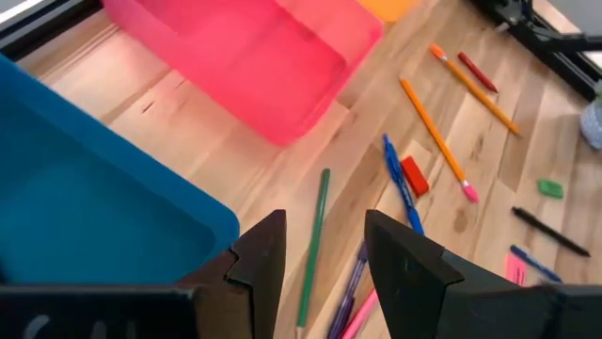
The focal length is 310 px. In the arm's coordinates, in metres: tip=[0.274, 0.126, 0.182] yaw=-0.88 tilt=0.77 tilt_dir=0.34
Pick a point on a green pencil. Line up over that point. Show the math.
Green pencil: at (318, 219)
Where the gripper would land: (248, 263)
Gap right in the image: about 0.071 m
Gap up in the image: about 0.047 m
Image right, in the arm's axes = (cos(yaw), sin(yaw)) = (cos(-0.88), sin(-0.88)) = (0.637, -0.771)
Image up, in the arm's axes = (-sin(yaw), cos(yaw)) = (0.771, 0.637)
Move = gap right * image right + gap up * image up = 0.071 * (0.637, -0.771) + 0.047 * (0.771, 0.637) = (0.081, -0.025) m
New position = tip + move = (0.274, 0.126) + (0.081, -0.025) = (0.355, 0.101) m
Length of the move = sqrt(0.081^2 + (-0.025)^2) = 0.085 m
Lined up before the move (within 0.02 m)? 0.085 >= 0.02, so no
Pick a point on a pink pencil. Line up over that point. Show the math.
Pink pencil: at (360, 318)
Where the gripper would land: (248, 263)
Gap right in the image: about 0.114 m
Gap up in the image: about -0.050 m
Image right, in the arm's axes = (cos(yaw), sin(yaw)) = (cos(-0.88), sin(-0.88)) = (0.637, -0.771)
Image up, in the arm's axes = (-sin(yaw), cos(yaw)) = (0.771, 0.637)
Move = gap right * image right + gap up * image up = 0.114 * (0.637, -0.771) + (-0.050) * (0.771, 0.637) = (0.034, -0.120) m
New position = tip + move = (0.274, 0.126) + (0.034, -0.120) = (0.308, 0.006) m
Length of the move = sqrt(0.034^2 + (-0.120)^2) = 0.125 m
Lined up before the move (within 0.02 m)? 0.125 >= 0.02, so no
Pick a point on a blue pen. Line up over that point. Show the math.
Blue pen: at (393, 166)
Where the gripper would land: (248, 263)
Gap right in the image: about 0.169 m
Gap up in the image: about 0.118 m
Image right, in the arm's axes = (cos(yaw), sin(yaw)) = (cos(-0.88), sin(-0.88)) = (0.637, -0.771)
Image up, in the arm's axes = (-sin(yaw), cos(yaw)) = (0.771, 0.637)
Move = gap right * image right + gap up * image up = 0.169 * (0.637, -0.771) + 0.118 * (0.771, 0.637) = (0.199, -0.055) m
New position = tip + move = (0.274, 0.126) + (0.199, -0.055) = (0.473, 0.071) m
Length of the move = sqrt(0.199^2 + (-0.055)^2) = 0.206 m
Lined up before the move (within 0.02 m)? 0.206 >= 0.02, so no
